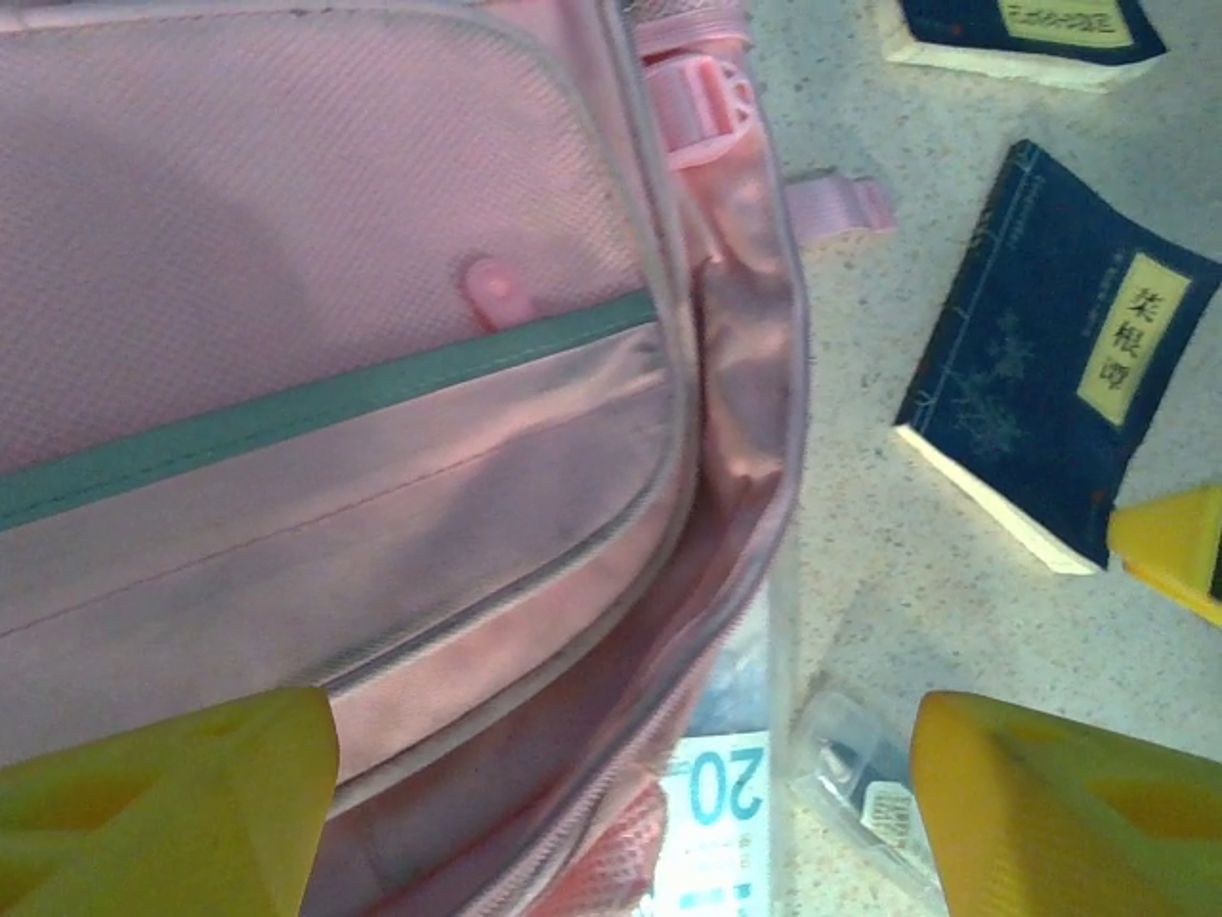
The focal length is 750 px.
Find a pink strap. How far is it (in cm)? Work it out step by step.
Location: (829, 205)
Edges: (836, 173), (844, 232)
Size in pixels = √((844 − 836)² + (232 − 173)²) = 60 px
Actual size ≈ 2.7 cm
Distance = focal length × actual size ÷ size in pixels = 750 × 2.7 ÷ 60 = 33.8 cm
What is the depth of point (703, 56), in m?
0.239
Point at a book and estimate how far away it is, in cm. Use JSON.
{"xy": [1072, 314], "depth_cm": 37.9}
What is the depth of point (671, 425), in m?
0.203
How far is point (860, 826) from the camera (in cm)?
29.1
